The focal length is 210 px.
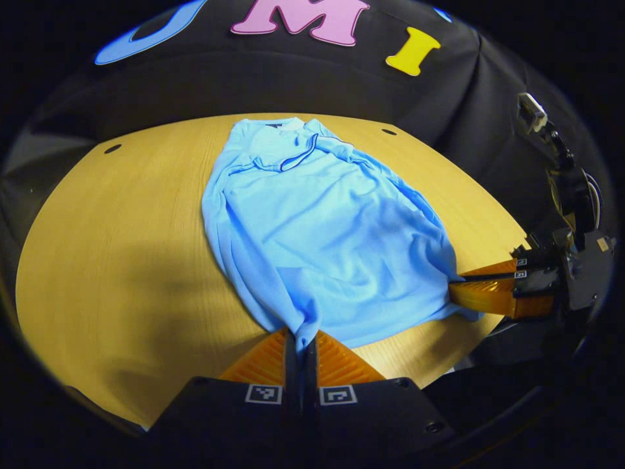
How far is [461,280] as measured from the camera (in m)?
0.18

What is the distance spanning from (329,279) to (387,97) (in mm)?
774

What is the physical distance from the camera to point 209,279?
0.519 feet

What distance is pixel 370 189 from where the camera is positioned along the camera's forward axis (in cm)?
28.1

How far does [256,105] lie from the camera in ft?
1.62

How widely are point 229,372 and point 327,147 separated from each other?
0.37 m

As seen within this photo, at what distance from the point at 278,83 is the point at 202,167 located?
15.98 inches

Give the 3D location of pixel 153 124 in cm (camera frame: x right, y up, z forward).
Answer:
(-46.5, 37.2, 39.6)

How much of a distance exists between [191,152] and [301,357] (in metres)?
0.39

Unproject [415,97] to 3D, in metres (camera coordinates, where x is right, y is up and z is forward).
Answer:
(0.402, 0.610, 0.574)

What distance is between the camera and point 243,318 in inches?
5.59

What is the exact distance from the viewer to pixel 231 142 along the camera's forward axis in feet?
1.08

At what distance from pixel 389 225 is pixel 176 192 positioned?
268mm

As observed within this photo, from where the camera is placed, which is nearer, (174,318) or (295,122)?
(174,318)

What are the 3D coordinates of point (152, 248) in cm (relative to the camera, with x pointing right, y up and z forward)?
(-15.8, -1.5, 16.4)

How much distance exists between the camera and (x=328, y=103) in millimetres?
564

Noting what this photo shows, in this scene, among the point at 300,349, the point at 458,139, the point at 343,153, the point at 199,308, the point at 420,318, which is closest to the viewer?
the point at 300,349

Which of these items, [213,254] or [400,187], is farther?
[400,187]

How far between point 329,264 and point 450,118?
3.311ft

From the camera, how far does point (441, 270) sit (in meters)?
0.20

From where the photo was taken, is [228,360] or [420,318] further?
[420,318]

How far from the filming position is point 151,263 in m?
0.15

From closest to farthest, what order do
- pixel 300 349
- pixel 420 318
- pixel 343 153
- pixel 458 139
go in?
pixel 300 349, pixel 420 318, pixel 343 153, pixel 458 139
